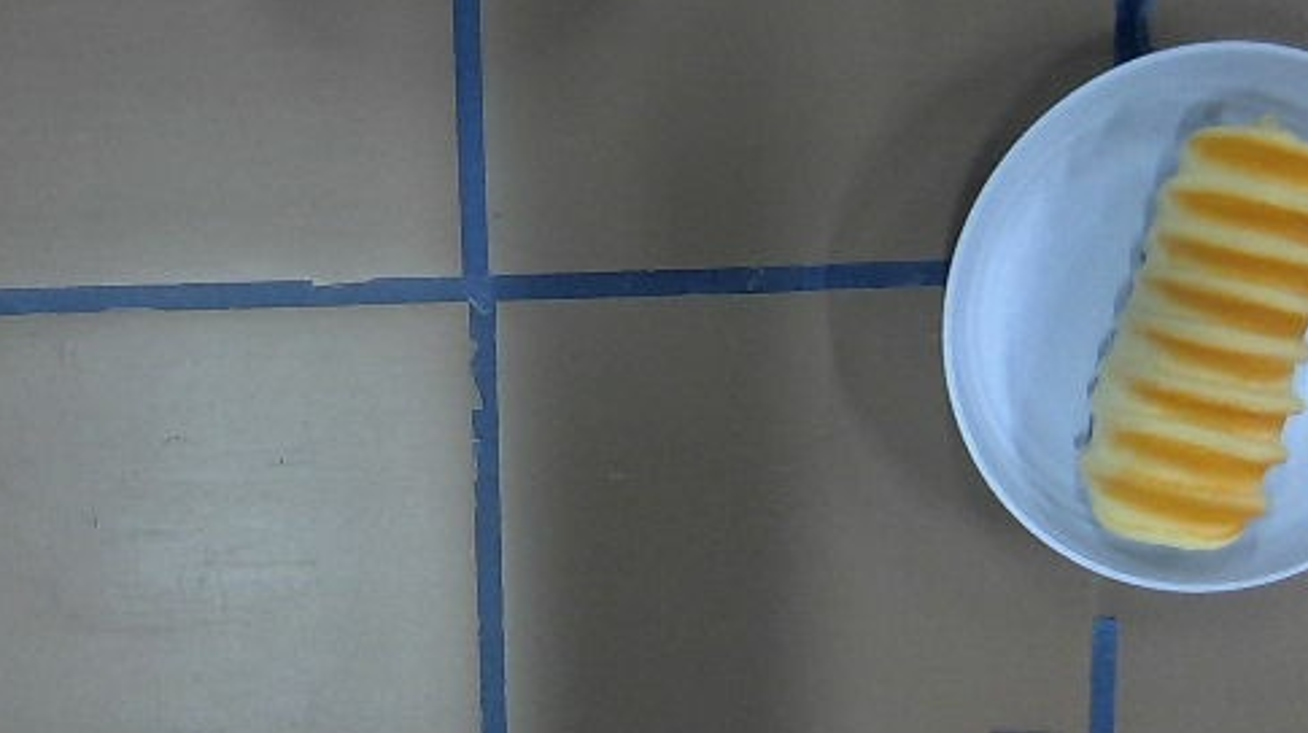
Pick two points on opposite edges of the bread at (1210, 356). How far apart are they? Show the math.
Real size: about 15.2 cm
Edge pixels: (1149, 542), (1285, 133)
Apparent size = sqrt((1285 - 1149)^2 + (542 - 133)^2) = 431 px
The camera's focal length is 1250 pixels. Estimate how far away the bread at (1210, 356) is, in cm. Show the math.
Distance from the camera = focal length * real size / apparent size = 1250 * 15.2 / 431 = 44.1 cm
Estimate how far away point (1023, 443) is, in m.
0.48
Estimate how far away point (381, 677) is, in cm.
49.3
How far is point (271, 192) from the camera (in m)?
0.47
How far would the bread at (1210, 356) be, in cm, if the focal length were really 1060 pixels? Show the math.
Distance from the camera = focal length * real size / apparent size = 1060 * 15.2 / 431 = 37.4 cm
